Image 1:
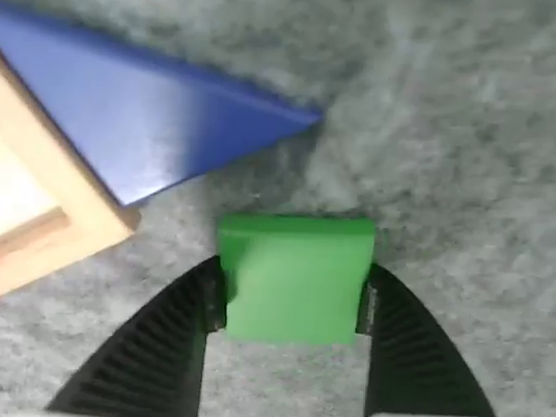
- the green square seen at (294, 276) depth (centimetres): 12
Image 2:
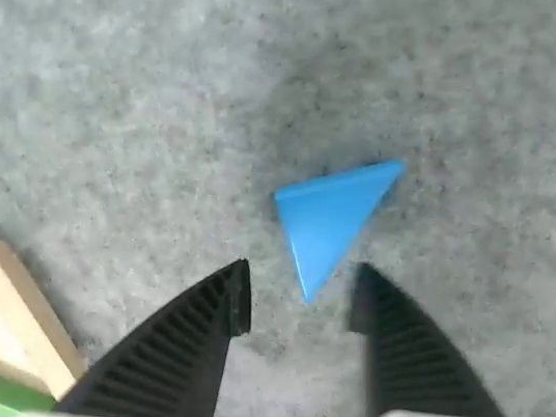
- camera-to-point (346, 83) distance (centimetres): 12
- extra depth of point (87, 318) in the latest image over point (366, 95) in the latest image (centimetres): 3
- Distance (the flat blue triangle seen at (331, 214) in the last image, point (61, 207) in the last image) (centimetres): 8
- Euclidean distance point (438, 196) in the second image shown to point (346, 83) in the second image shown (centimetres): 4
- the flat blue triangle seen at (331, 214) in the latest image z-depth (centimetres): 12
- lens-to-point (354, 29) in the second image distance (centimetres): 11
